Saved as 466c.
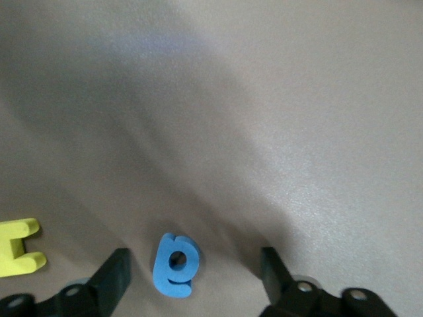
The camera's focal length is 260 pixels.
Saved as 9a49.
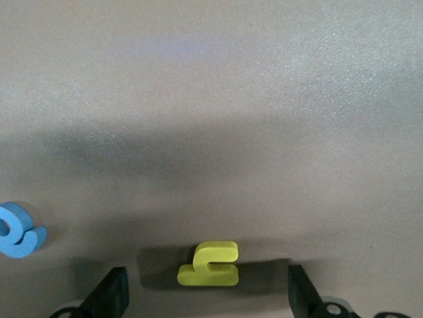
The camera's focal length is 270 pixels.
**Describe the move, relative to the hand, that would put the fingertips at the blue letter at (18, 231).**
103 mm to the left, 29 mm up, 13 mm back.

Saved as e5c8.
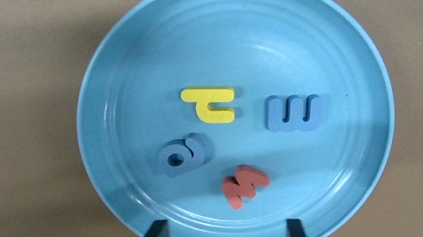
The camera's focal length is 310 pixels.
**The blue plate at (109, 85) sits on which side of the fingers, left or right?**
Left.

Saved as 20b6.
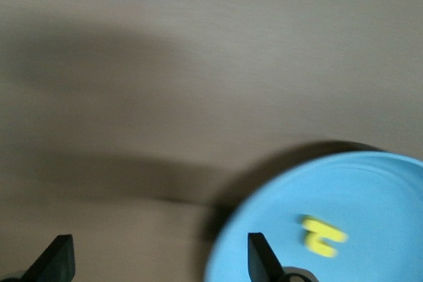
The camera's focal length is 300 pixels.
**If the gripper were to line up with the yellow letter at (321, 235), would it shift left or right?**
Right.

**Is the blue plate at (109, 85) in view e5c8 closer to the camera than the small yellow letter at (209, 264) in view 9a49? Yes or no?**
No.

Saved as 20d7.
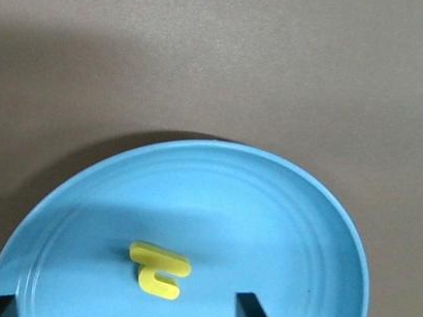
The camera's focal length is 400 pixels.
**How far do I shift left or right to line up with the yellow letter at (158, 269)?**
13 mm to the right.

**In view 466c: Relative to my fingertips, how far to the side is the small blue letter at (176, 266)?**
10 mm to the left.

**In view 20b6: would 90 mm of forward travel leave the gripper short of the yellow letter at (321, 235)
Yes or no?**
No.

